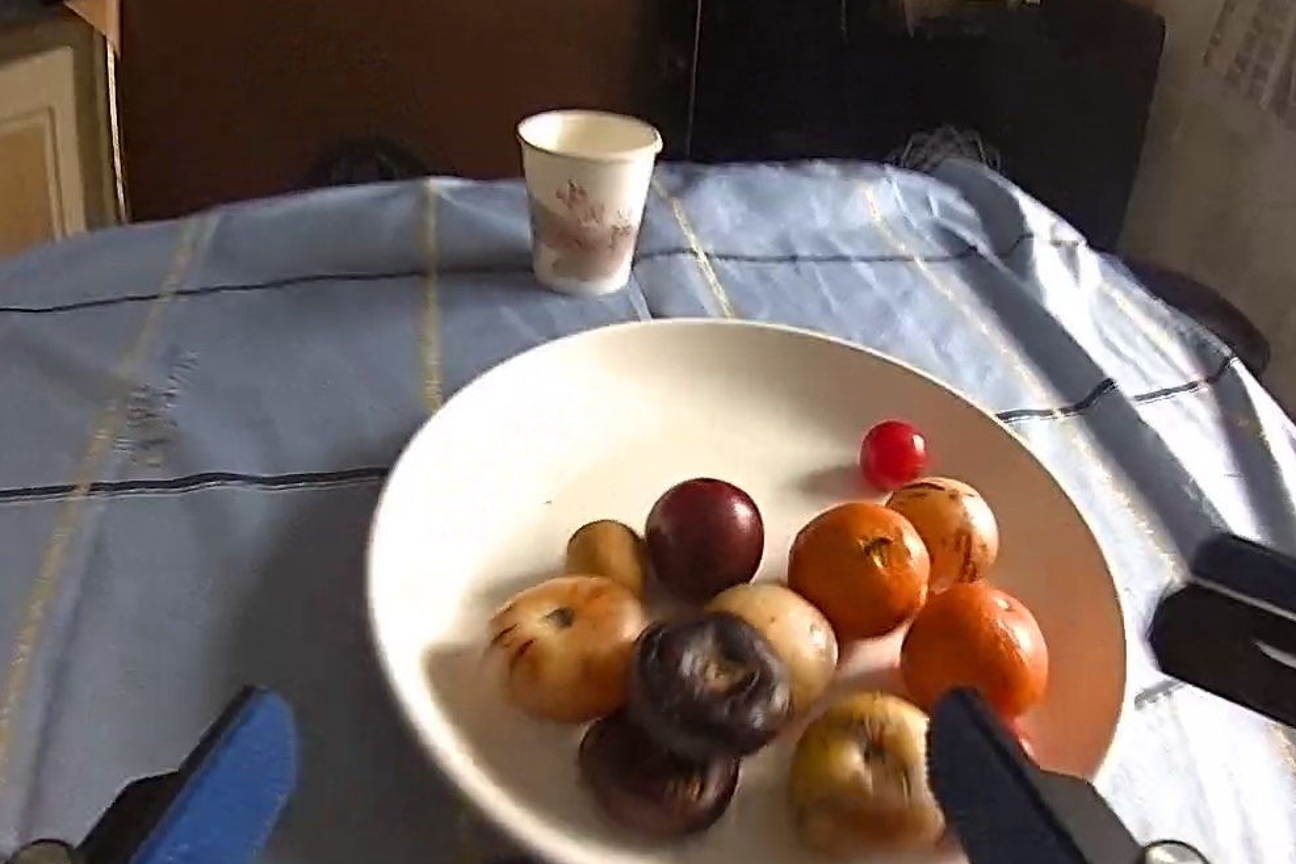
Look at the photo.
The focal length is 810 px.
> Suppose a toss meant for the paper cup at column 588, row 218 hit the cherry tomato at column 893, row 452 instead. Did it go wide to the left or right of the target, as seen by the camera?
right
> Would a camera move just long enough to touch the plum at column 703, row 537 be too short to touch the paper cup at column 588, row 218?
yes
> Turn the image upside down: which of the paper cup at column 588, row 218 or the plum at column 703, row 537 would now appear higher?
the plum
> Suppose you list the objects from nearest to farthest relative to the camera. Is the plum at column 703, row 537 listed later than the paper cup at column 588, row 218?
no
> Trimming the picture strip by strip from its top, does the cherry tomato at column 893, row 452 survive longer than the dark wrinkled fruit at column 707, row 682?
no
